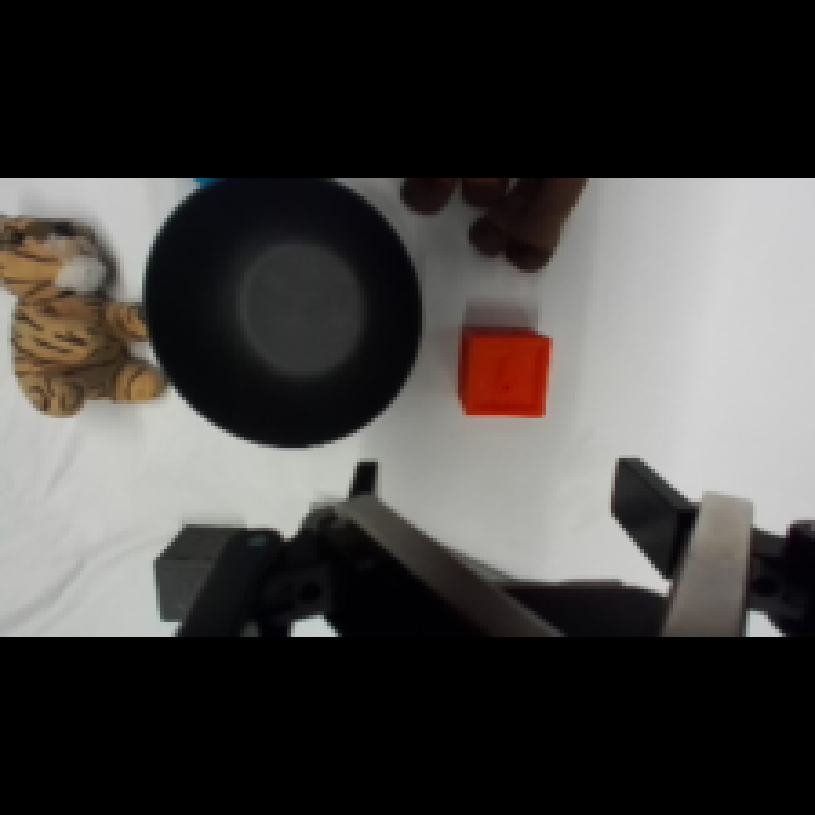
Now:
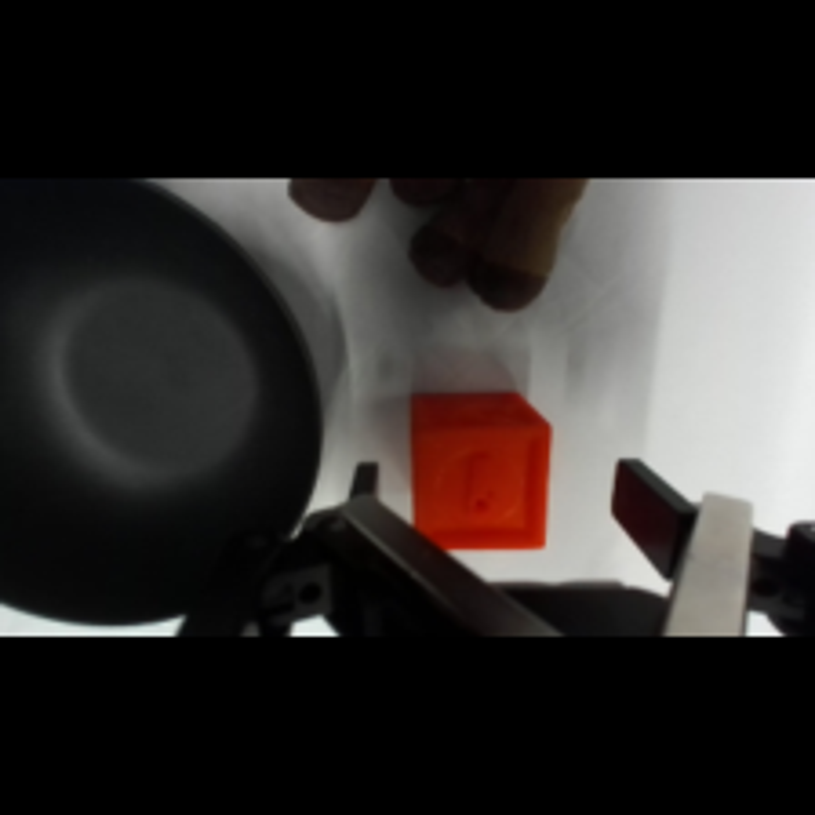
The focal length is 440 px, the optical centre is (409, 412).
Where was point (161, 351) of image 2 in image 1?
[307, 289]
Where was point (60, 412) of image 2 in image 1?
[239, 326]
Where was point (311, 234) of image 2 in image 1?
[408, 221]
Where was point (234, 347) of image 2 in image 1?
[353, 289]
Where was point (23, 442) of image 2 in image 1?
[219, 342]
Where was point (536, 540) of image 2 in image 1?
[539, 410]
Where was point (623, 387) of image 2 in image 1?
[598, 329]
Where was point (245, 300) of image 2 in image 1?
[367, 258]
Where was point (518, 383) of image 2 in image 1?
[531, 321]
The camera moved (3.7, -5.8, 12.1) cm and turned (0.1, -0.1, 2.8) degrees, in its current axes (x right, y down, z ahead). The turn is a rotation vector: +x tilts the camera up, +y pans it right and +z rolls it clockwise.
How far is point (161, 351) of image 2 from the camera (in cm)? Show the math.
In image 1: (307, 289)
Lens distortion: small
Without the rotation = (307, 289) rotated by (-0.1, 0.1, -2.8) degrees = (302, 295)
Parallax in x = 302 - 161 = 141 px
Pixels from centre = 302 - 409 = -107 px
Depth = (focal length * move right - pixels from centre * move ahead) / parallax = (440 * 3.7 - (-107) * 12.1) / 141 = (1628 - (-1294.7)) / 141 = 2922.7 / 141 = 20.7 cm
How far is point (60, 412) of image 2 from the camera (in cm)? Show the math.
In image 1: (239, 326)
Lens distortion: small
Without the rotation = (239, 326) rotated by (-0.1, 0.1, -2.8) degrees = (236, 335)
Parallax in x = 236 - 60 = 176 px
Pixels from centre = 236 - 409 = -173 px
Depth = (focal length * move right - pixels from centre * move ahead) / parallax = (440 * 3.7 - (-173) * 12.1) / 176 = (1628 - (-2093.3)) / 176 = 3721.3 / 176 = 21.1 cm
